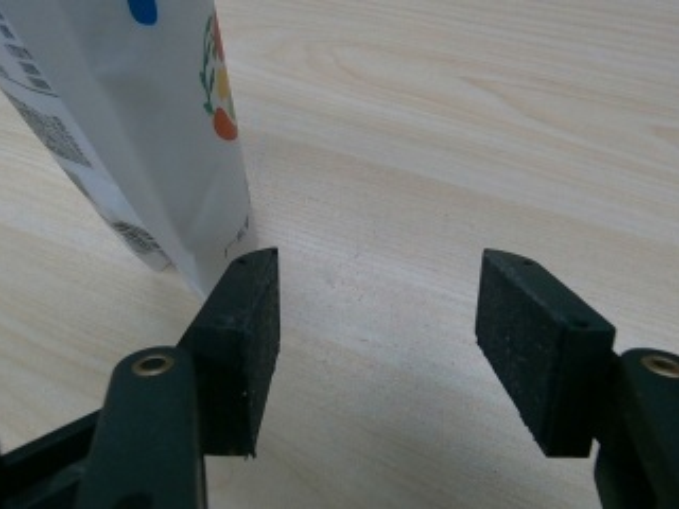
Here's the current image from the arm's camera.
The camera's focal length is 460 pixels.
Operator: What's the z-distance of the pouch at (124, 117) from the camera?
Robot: Roughly 87 millimeters
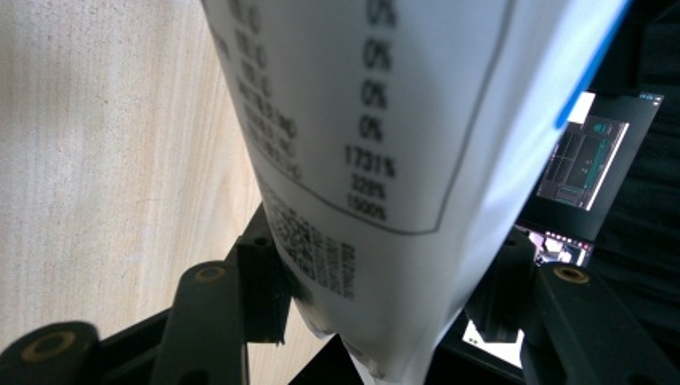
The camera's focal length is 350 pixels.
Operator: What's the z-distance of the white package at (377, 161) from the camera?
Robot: Roughly 45 millimeters
